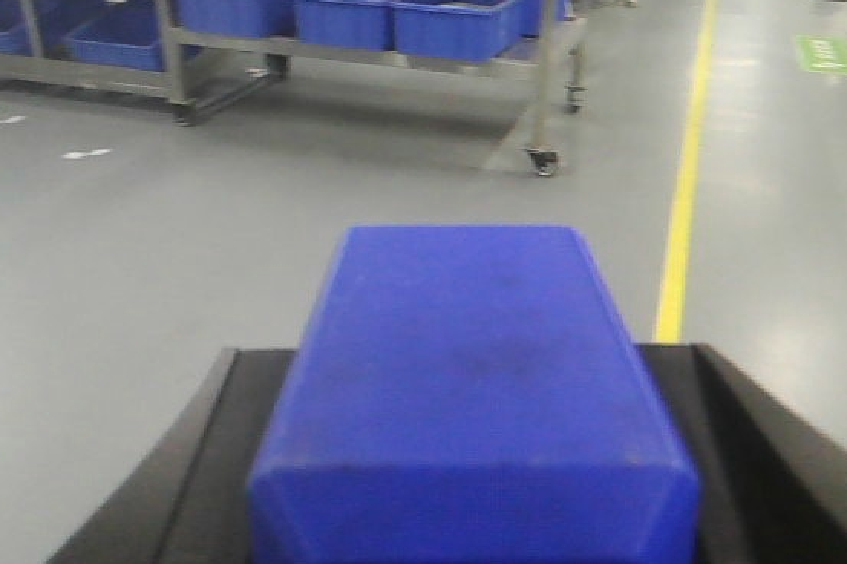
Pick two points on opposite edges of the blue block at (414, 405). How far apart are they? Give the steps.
Actual span ~ 4.1 cm
Opposite edges: (277, 405), (663, 405)
Span in pixels = 663 - 277 = 386 px
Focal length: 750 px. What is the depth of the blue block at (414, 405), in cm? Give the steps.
Distance = focal length * actual span / span in pixels = 750 * 4.1 / 386 = 8.0 cm
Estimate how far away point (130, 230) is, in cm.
213.8
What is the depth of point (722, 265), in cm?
200.1
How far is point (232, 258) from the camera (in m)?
2.010
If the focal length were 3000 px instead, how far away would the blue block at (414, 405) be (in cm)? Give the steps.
Distance = focal length * actual span / span in pixels = 3000 * 4.1 / 386 = 31.9 cm
